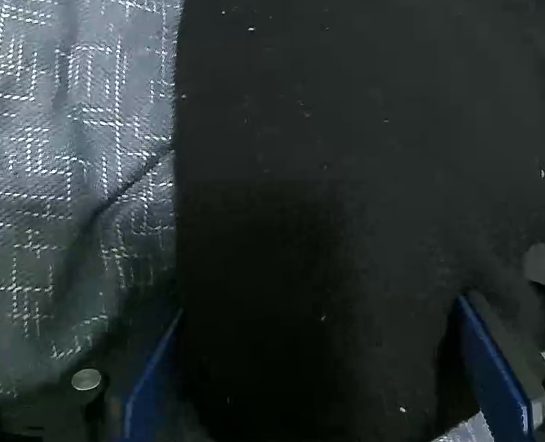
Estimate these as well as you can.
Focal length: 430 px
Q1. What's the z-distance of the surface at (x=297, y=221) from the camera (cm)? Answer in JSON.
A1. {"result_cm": 11.9}

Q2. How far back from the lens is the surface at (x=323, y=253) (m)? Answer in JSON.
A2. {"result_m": 0.118}

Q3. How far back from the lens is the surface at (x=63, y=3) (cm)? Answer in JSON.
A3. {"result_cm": 11.0}

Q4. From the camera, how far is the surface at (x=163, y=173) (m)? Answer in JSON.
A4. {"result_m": 0.116}

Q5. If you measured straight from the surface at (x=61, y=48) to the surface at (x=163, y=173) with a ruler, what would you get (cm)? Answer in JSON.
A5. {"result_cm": 4.9}

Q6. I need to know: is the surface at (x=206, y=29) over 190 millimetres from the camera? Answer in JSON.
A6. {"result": false}

